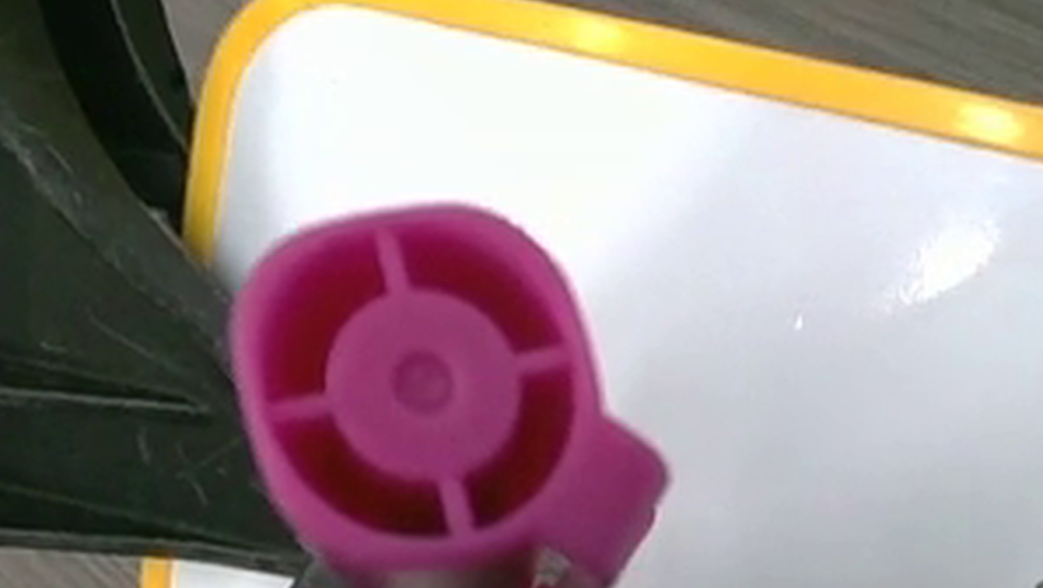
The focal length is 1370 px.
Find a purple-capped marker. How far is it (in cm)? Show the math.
Pixel: (439, 446)
Edge pixels: (286, 516), (589, 355)
Apparent size = sqrt((589 - 286)^2 + (516 - 355)^2) = 343 px
Physical size: about 1.4 cm
Distance = focal length * physical size / apparent size = 1370 * 1.4 / 343 = 5.6 cm
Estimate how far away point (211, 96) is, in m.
0.21
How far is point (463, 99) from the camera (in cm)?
19.1
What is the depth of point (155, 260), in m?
0.19
